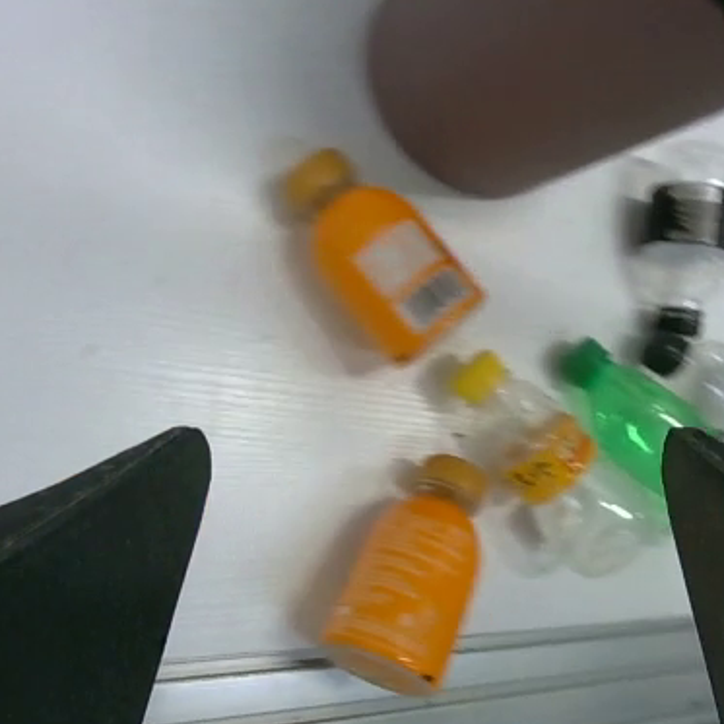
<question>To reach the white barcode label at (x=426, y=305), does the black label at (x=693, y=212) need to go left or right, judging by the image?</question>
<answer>left</answer>
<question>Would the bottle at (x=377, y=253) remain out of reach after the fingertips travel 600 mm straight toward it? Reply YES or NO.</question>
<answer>NO</answer>
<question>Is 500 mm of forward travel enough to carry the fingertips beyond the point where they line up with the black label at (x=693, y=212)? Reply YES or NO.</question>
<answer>YES</answer>
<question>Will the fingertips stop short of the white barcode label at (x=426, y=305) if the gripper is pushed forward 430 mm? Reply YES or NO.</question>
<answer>NO</answer>
